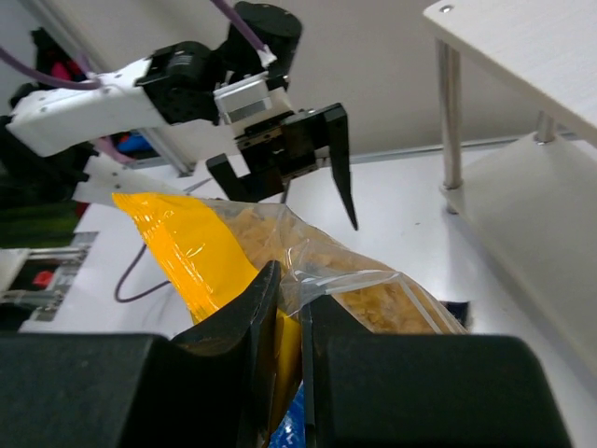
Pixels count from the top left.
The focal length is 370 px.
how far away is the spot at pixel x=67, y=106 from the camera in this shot About 399mm
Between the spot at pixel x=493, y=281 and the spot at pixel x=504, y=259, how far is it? About 69mm
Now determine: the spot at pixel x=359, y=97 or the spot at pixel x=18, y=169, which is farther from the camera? The spot at pixel x=359, y=97
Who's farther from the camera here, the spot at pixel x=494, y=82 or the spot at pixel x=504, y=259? The spot at pixel x=494, y=82
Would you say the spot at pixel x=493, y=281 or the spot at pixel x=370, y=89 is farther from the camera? The spot at pixel x=370, y=89
